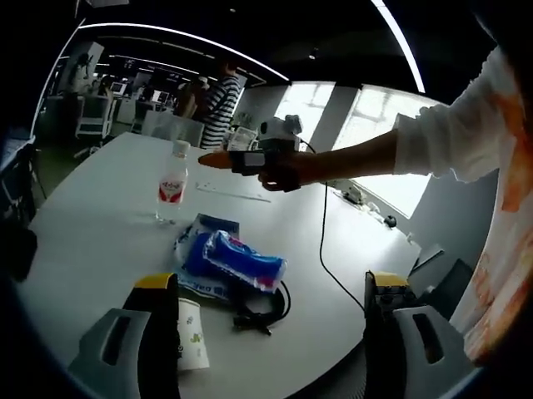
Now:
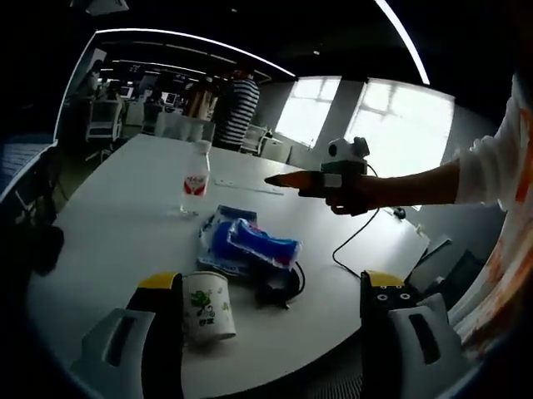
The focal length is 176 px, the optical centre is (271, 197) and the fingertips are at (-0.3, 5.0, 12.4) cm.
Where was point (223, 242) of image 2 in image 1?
[199, 257]
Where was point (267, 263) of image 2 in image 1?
[248, 285]
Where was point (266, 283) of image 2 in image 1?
[245, 306]
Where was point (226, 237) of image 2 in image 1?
[202, 252]
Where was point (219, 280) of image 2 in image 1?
[189, 307]
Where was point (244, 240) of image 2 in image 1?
[223, 256]
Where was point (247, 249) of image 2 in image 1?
[226, 268]
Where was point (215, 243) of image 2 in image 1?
[190, 258]
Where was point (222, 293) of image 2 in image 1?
[193, 322]
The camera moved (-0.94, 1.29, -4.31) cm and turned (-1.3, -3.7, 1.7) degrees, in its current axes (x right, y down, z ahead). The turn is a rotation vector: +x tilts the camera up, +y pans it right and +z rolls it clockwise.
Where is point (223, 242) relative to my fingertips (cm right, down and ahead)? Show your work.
Same point in image 1: (199, 257)
Lens distortion: too large to triangulate
Depth by eye ≈ 31.7 cm
Right of the camera ≈ -9.1 cm
Down from the camera ≈ 8.6 cm
Offset = (right, down, depth) - fingertips = (-9.1, 8.6, 31.7) - (-0.3, 5.0, 12.4) = (-8.8, 3.6, 19.3) cm
Between the fingers? no
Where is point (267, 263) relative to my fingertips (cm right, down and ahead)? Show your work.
Same point in image 1: (248, 285)
Lens distortion: too large to triangulate
Depth by eye ≈ 28.8 cm
Right of the camera ≈ -0.7 cm
Down from the camera ≈ 11.5 cm
Offset = (right, down, depth) - fingertips = (-0.7, 11.5, 28.8) - (-0.3, 5.0, 12.4) = (-0.4, 6.5, 16.4) cm
Between the fingers? no
